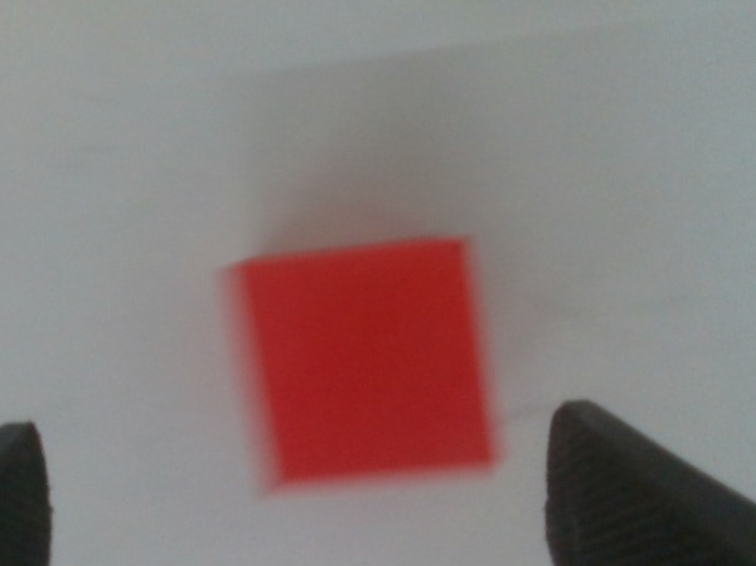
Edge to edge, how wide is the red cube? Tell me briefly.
The red cube measures 5.0 centimetres across.
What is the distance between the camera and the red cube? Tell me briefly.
The range from the camera to the red cube is 17.7 centimetres.
